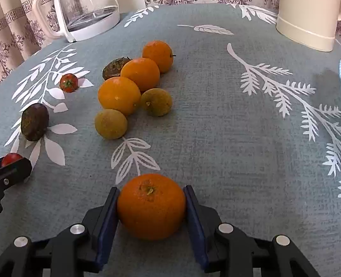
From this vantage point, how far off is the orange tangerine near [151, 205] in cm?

In this image, the depth of the orange tangerine near [151, 205] is roughly 9.2 centimeters.

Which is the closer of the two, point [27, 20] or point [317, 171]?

Of point [27, 20] and point [317, 171], the camera is closer to point [317, 171].

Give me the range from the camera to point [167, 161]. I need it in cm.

Point [167, 161] is at a depth of 14.4 centimeters.

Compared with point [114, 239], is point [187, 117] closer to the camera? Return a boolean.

False

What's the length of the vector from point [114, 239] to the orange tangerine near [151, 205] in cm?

The 3D distance between point [114, 239] and the orange tangerine near [151, 205] comes to 4.4 centimeters.

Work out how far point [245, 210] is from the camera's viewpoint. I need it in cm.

The camera is separated from point [245, 210] by 11.2 centimeters.

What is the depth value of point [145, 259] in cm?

The distance between the camera and point [145, 259] comes out to 9.9 centimeters.

